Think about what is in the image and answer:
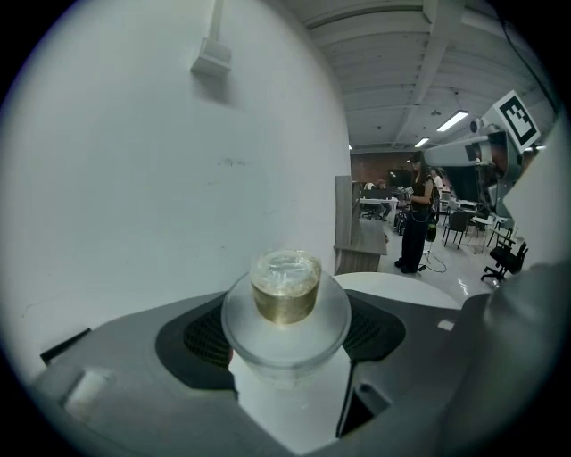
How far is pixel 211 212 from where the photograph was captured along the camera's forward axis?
0.878ft

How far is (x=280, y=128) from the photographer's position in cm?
42.2

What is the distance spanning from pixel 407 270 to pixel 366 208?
2866 millimetres

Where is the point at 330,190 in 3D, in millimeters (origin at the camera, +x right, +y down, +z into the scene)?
(337, -266, 955)

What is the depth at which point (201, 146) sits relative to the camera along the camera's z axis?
226 mm

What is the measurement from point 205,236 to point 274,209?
23.7 centimetres

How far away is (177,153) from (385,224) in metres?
4.39

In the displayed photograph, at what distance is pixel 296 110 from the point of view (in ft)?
1.63

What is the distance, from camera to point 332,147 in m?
0.96

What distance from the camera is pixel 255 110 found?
320 millimetres

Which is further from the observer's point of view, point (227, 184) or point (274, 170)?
point (274, 170)

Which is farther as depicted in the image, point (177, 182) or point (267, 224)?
point (267, 224)

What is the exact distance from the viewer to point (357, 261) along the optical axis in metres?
1.15

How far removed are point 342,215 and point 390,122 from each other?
407.9 centimetres

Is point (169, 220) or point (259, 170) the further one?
point (259, 170)

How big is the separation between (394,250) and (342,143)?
2137 mm

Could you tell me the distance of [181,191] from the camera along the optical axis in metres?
0.21

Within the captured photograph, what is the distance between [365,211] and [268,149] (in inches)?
176.02

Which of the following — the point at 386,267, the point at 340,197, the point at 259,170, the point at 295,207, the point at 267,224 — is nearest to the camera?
the point at 259,170

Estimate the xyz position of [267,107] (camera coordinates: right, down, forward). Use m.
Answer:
(-0.059, -0.389, 0.354)

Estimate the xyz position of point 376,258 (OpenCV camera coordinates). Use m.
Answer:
(0.805, 0.283, 1.031)

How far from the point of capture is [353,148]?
4.80 m

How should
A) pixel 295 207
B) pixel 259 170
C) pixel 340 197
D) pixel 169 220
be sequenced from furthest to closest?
pixel 340 197, pixel 295 207, pixel 259 170, pixel 169 220
